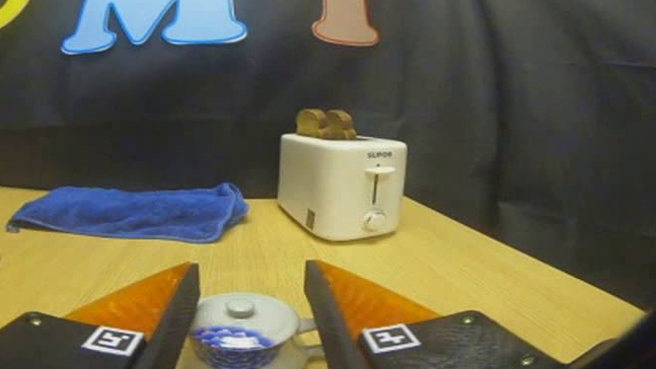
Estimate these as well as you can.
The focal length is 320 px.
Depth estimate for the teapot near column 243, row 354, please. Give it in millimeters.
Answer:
127
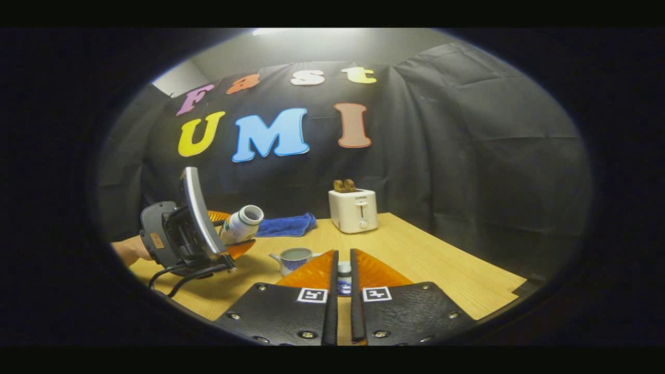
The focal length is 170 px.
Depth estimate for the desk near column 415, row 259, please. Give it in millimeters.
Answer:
307
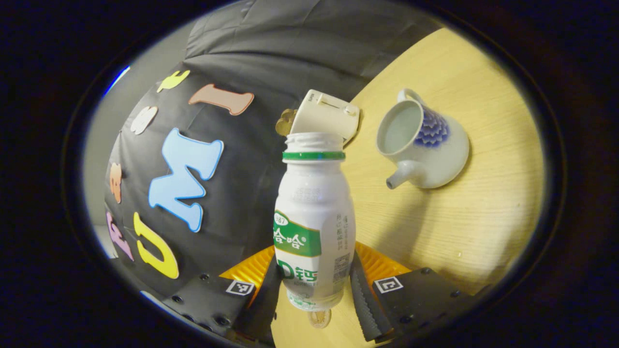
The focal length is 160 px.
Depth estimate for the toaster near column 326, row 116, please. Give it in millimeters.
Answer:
350
